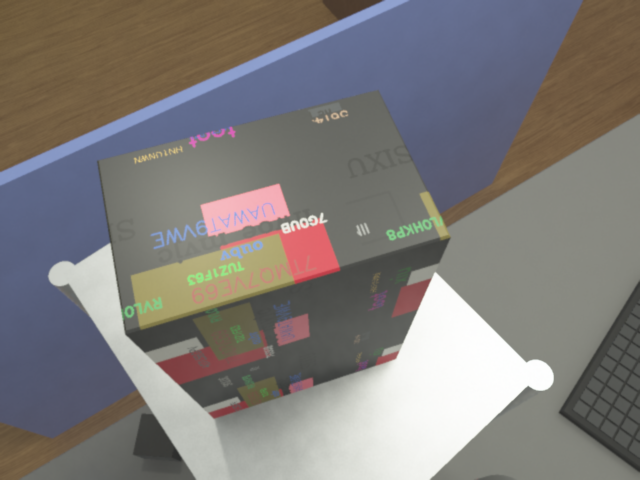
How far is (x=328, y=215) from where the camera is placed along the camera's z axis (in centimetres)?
17.9

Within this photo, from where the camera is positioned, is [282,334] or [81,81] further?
[81,81]

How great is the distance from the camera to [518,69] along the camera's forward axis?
123.2cm

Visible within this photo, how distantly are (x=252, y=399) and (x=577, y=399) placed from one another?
576 millimetres

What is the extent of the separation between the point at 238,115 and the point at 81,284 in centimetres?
54.8

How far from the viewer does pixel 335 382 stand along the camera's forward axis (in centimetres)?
30.2

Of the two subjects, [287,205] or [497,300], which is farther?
[497,300]

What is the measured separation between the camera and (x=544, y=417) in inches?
27.91

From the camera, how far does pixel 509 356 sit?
30.8 cm

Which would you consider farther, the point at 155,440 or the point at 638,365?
the point at 638,365

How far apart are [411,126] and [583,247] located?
1.547 ft

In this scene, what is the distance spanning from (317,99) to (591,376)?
585mm

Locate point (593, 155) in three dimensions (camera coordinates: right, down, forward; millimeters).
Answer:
(454, -140, 902)

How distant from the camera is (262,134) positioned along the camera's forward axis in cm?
19.4

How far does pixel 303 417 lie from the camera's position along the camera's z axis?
0.961 feet

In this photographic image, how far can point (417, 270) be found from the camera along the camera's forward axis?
0.631 ft

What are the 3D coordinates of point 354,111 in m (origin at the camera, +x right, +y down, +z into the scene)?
(0.013, -0.047, 0.199)

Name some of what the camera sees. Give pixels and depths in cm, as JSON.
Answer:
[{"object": "box", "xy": [272, 250], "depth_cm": 17.3}]
